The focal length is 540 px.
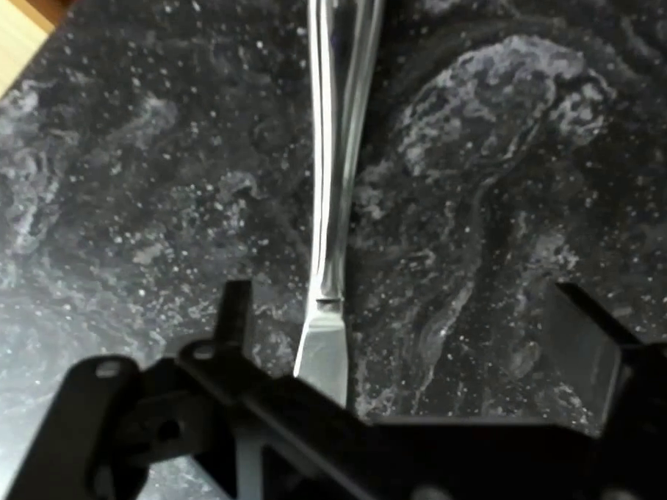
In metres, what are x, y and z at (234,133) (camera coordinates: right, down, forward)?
(-0.031, -0.036, 0.167)

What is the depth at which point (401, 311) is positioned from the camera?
0.19 metres

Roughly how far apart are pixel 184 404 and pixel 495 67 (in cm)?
13.1

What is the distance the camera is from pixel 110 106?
16.1 cm

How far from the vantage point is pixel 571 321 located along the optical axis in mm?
148

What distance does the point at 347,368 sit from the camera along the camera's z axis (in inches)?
7.60

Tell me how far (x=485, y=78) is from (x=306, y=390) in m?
0.12

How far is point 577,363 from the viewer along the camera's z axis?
0.479ft

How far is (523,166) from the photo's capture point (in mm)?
178

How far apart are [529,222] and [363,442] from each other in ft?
0.41

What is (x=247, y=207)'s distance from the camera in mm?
175

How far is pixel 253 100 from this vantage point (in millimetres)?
164

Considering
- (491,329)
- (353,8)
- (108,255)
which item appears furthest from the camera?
(491,329)

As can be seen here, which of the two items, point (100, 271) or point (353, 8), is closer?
point (353, 8)

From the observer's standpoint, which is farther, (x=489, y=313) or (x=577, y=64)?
(x=489, y=313)

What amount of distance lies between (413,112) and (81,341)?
0.14 m

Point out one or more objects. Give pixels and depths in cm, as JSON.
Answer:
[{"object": "knife", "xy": [333, 165], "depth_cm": 16.5}]

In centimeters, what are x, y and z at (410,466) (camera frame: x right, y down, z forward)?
(1.1, 3.0, 7.6)
